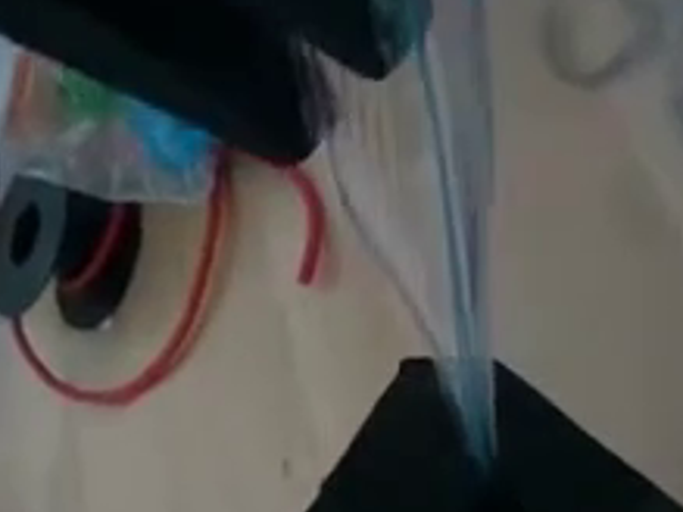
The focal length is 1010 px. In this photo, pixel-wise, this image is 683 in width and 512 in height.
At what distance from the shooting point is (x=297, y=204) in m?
0.34

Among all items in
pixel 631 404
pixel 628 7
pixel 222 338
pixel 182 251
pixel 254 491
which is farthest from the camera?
pixel 182 251

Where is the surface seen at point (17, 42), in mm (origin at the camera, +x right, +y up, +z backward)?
(-35, 23, -110)

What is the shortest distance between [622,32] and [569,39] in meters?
0.02

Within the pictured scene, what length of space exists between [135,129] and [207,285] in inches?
2.47

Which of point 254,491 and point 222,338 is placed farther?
point 222,338

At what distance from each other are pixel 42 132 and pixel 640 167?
0.778 ft

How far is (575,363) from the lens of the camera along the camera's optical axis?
0.24 metres

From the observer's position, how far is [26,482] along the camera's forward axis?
44.1 cm

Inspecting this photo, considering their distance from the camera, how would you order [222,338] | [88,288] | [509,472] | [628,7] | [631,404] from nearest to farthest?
[509,472]
[631,404]
[628,7]
[222,338]
[88,288]

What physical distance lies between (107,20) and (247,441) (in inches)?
9.53

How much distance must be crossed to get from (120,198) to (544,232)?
0.585 ft

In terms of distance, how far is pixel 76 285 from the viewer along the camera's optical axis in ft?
1.37

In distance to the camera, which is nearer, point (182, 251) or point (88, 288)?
point (182, 251)

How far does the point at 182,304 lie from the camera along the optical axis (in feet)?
1.24

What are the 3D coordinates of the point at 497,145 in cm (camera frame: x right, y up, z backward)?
(4.3, 3.1, -27.8)

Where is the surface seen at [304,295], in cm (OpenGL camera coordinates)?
(-1.2, -1.2, -32.8)

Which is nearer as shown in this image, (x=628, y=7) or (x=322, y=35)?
(x=322, y=35)

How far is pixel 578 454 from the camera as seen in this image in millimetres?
81

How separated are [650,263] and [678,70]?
48 mm

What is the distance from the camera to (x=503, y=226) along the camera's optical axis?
27.2 cm

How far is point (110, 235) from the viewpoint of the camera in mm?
409

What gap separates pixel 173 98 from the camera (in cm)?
11.0
